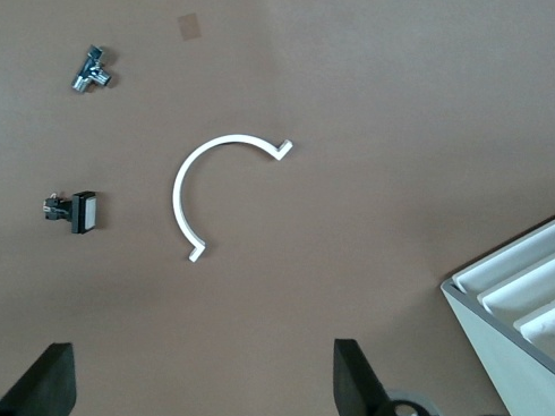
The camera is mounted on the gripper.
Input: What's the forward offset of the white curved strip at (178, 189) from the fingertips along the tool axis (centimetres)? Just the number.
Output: 39.6
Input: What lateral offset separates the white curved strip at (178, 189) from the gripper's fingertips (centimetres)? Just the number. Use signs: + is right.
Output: -6.0
